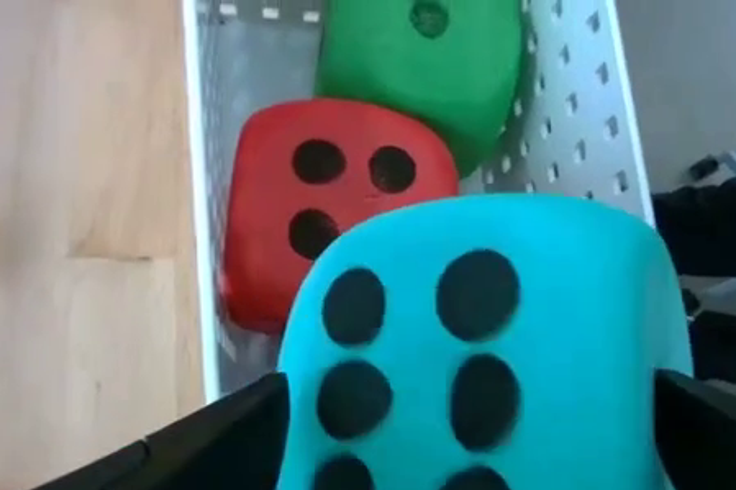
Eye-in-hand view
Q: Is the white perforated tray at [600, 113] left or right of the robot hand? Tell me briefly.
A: Right, judging by the image.
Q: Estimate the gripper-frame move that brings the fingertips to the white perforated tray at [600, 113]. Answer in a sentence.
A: Go 5.3 cm to the right, 5.3 cm up and 10.6 cm forward.
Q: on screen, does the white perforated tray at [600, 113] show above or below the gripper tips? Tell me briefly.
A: In the image, the white perforated tray at [600, 113] is above the gripper tips.
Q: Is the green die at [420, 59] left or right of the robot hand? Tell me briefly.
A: Left, judging by the image.
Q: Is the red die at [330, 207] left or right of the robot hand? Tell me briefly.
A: Left, judging by the image.
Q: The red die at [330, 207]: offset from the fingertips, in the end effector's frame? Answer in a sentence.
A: Measured from the fingertips in the gripper's frame, the red die at [330, 207] lies 4.2 cm to the left, 2.4 cm up and 8.2 cm forward.
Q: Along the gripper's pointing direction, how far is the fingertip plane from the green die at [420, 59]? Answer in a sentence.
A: I'd say 12.6 cm.
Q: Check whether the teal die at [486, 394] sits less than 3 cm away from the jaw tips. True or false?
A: true
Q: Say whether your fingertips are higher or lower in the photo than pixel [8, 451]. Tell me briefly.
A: In the photo, the fingertips appear higher than pixel [8, 451].
